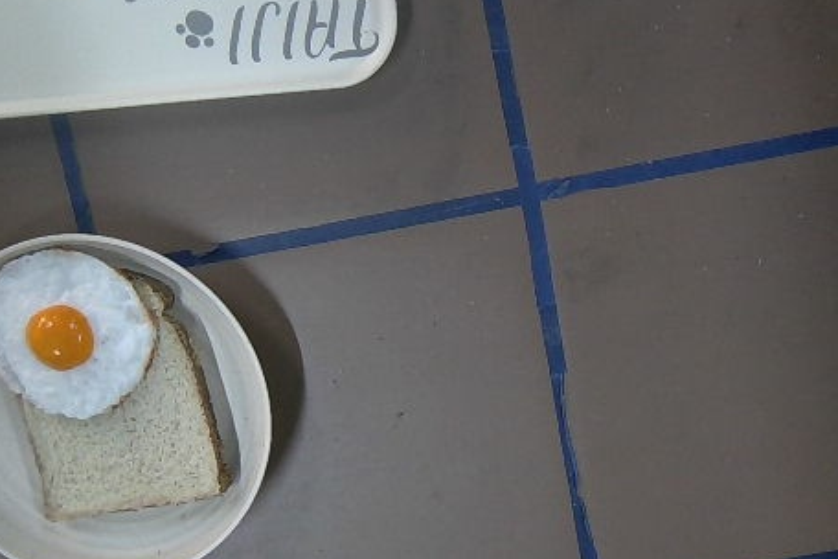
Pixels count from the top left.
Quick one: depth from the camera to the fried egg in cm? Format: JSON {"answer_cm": 45.3}
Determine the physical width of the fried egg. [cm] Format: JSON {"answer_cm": 9.3}
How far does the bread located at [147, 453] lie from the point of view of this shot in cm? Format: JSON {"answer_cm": 47.8}
